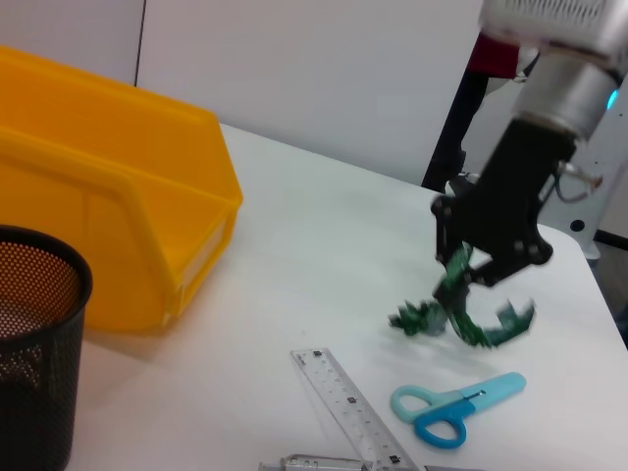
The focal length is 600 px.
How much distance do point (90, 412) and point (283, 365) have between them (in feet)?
0.410

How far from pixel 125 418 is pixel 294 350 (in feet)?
0.416

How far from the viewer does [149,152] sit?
445mm

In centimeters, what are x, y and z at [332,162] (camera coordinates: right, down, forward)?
(3.1, -9.6, 75.2)

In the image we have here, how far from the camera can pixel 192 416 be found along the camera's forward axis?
0.344 meters

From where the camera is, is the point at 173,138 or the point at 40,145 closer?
the point at 40,145

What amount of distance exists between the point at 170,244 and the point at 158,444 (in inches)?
7.30

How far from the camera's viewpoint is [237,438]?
1.112ft

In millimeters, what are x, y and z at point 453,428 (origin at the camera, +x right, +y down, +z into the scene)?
(95, 123, 389)

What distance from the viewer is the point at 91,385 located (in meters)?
0.346

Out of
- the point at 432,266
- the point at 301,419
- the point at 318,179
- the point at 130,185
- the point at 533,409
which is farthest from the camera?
the point at 318,179

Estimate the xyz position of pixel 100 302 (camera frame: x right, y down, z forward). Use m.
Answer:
(-0.126, 0.040, 0.367)

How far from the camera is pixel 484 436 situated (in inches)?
15.43

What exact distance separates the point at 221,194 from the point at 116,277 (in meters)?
0.123

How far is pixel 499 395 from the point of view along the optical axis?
0.425 m

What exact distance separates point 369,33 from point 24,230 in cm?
53.7

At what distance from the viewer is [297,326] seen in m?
0.442

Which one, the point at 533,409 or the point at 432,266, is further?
the point at 432,266

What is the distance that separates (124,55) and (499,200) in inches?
21.74

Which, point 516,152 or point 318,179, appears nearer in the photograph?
point 516,152

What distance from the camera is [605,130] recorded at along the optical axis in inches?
73.00

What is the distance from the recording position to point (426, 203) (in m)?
0.711

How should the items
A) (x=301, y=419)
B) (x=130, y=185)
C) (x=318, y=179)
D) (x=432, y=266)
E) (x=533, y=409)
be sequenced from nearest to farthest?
(x=130, y=185)
(x=301, y=419)
(x=533, y=409)
(x=432, y=266)
(x=318, y=179)
